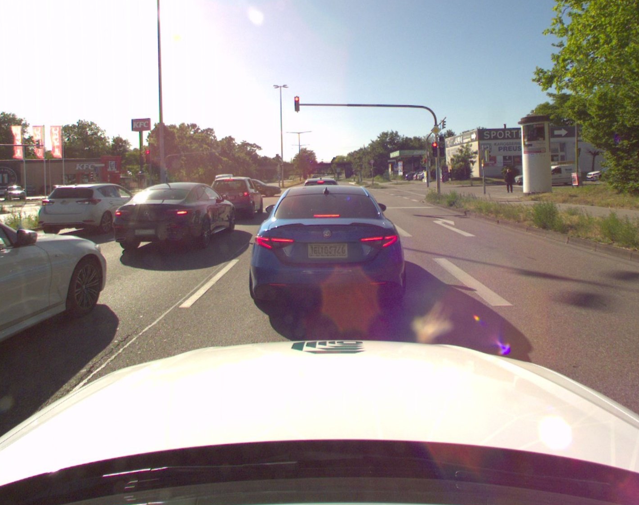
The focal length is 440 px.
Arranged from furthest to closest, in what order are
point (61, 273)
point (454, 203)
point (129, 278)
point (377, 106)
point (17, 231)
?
point (377, 106) > point (454, 203) > point (129, 278) > point (61, 273) > point (17, 231)

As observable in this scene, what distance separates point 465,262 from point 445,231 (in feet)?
14.2

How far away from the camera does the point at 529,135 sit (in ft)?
71.1

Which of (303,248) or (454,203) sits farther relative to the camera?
(454,203)

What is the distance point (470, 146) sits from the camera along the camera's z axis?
51.6m

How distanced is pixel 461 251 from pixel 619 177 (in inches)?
432

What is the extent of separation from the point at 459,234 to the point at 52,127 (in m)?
56.7

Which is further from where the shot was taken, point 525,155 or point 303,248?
point 525,155

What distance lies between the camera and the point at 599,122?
15.1 meters

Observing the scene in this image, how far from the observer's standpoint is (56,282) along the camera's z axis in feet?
14.9

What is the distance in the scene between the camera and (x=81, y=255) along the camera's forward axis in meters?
4.94

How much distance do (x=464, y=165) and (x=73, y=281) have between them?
5369cm

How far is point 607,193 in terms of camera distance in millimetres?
16642

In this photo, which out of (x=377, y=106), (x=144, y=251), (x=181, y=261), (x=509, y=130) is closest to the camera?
(x=181, y=261)

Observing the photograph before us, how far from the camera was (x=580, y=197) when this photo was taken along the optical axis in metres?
17.0

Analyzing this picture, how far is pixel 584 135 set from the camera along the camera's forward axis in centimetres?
1553

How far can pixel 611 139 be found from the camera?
609 inches

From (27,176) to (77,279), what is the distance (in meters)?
77.4

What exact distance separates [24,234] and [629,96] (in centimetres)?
1663

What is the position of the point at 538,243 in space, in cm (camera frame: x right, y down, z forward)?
(482, -22, 969)

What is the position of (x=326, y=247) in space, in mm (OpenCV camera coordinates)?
(75, -74, 4764)

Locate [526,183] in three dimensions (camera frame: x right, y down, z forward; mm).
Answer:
(10752, -3590, 22350)

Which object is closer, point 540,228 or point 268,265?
point 268,265
